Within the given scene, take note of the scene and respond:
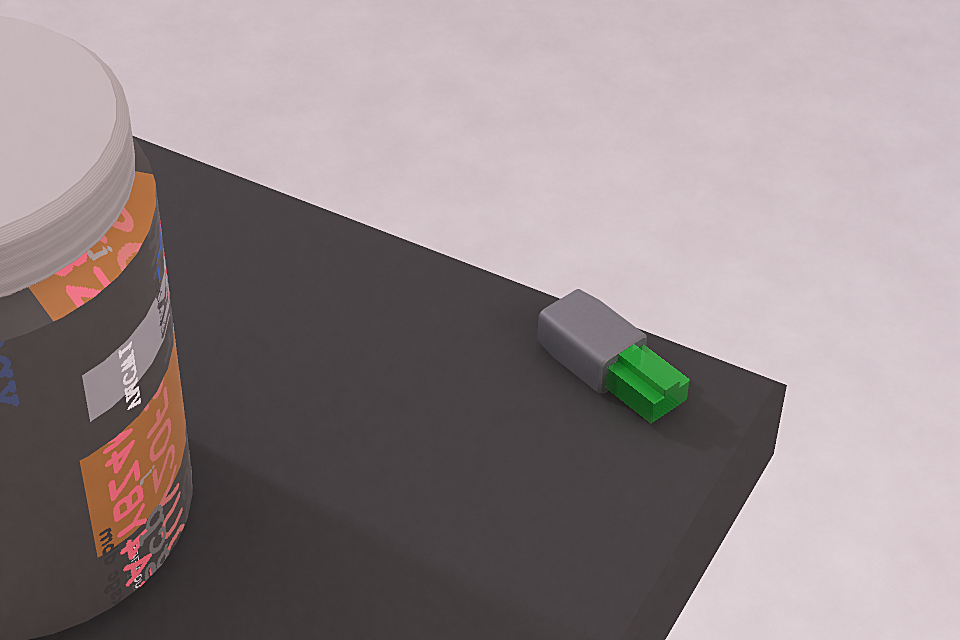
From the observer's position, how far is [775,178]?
5.765 feet

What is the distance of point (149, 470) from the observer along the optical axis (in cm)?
37.0

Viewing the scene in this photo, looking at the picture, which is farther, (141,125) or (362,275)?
(141,125)

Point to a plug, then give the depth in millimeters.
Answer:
(610, 355), 428 millimeters

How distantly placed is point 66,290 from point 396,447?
0.114 m

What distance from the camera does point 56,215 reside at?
31.7 cm

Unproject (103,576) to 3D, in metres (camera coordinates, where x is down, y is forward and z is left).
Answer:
(0.051, 0.373, 0.074)

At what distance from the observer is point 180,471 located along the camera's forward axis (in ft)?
1.270

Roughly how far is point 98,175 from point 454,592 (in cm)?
12.2

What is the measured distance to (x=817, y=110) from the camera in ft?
6.014

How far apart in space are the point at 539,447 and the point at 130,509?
9.8cm

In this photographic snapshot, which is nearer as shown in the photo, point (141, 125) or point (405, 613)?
point (405, 613)

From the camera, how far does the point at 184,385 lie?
43.4 centimetres

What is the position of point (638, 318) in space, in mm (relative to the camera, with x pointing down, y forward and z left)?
(-1, 1618, -135)

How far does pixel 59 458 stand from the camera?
34.5 cm

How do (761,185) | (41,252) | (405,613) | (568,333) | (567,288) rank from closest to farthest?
(41,252), (405,613), (568,333), (567,288), (761,185)

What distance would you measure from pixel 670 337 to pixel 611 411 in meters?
1.178

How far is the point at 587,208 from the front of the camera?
172.0 cm
